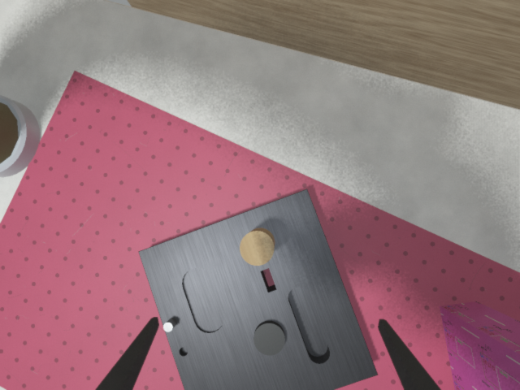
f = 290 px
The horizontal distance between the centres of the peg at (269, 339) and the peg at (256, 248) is 89 mm.
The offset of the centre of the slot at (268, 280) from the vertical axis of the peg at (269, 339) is 53 mm.
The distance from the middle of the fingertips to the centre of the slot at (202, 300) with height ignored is 80 mm.
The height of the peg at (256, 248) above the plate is 42 mm.
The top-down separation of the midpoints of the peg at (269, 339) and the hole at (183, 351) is 85 mm.
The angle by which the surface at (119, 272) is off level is 0°.
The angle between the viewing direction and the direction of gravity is 5°.
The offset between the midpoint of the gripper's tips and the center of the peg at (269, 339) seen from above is 72 mm.
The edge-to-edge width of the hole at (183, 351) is 9 mm.
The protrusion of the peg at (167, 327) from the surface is 12 mm.
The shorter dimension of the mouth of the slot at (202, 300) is 30 mm.
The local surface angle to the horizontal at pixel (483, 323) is 90°.
